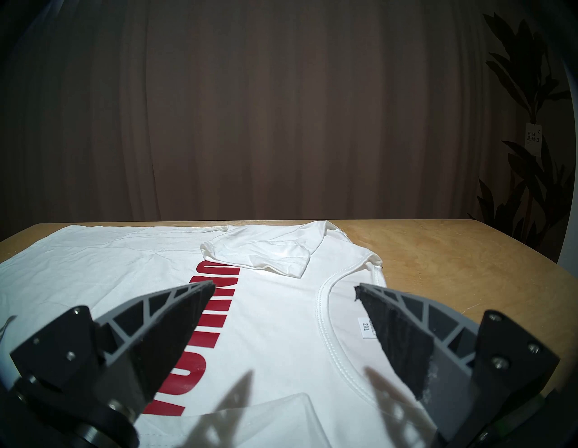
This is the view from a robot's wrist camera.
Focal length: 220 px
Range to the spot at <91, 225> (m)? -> 0.468 m.
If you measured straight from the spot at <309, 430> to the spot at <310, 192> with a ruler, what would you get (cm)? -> 90.7 cm.
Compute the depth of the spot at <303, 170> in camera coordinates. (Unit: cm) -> 93.9 cm.
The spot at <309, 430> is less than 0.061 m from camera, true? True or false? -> False.
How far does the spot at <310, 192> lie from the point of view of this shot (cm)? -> 96.9 cm.
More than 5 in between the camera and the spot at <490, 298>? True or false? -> True.
